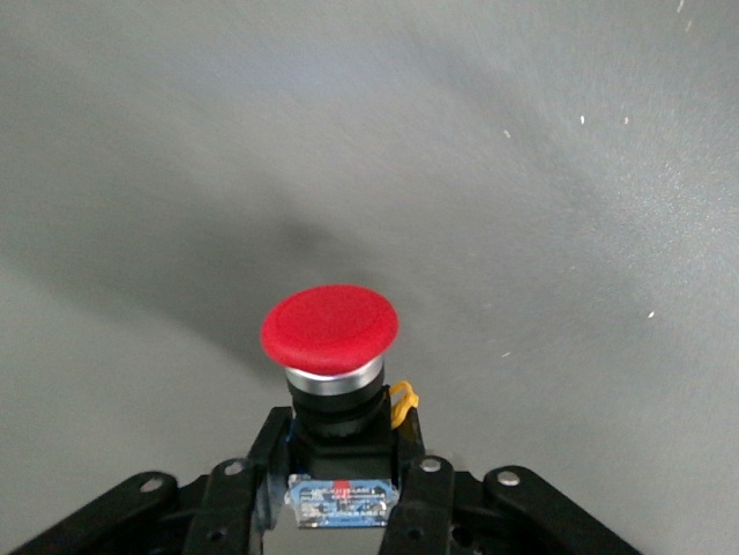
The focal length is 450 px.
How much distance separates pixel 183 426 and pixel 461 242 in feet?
0.526

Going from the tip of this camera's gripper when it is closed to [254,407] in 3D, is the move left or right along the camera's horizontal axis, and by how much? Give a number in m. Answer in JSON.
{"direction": "left", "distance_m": 0.045}

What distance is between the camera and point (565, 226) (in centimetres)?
16.3

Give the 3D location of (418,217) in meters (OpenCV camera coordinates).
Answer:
(0.017, -0.024, 0.165)

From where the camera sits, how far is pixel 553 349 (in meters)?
0.185

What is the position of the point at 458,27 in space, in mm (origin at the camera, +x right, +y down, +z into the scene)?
(27, -80, 139)

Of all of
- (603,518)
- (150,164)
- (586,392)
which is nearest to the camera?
(150,164)

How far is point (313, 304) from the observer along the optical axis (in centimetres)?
13.1

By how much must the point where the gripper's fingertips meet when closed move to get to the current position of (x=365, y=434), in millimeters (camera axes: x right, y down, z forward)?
(8, -18, -33)

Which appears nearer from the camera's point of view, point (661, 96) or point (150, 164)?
point (661, 96)

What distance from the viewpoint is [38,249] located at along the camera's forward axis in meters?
0.183

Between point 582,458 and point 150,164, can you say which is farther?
point 582,458

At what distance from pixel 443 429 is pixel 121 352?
5.96 inches

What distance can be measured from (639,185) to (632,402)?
0.096m

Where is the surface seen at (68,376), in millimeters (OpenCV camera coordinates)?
(-145, 45, 211)

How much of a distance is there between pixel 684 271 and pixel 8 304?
0.280m

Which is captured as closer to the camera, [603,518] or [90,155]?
[90,155]

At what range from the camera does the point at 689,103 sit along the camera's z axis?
0.143 metres

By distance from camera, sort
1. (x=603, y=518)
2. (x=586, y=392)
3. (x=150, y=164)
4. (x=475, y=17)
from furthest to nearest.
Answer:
(x=603, y=518) → (x=586, y=392) → (x=150, y=164) → (x=475, y=17)

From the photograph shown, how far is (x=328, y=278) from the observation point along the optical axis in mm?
178

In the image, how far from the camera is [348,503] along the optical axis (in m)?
0.137

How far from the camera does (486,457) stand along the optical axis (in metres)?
0.212

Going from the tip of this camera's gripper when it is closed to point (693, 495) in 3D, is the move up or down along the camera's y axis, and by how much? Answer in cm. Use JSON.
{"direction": "down", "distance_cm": 3.9}

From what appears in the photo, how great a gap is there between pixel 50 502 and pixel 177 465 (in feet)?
0.287

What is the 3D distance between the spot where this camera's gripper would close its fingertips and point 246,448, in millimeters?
80

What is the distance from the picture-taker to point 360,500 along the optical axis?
13.6 cm
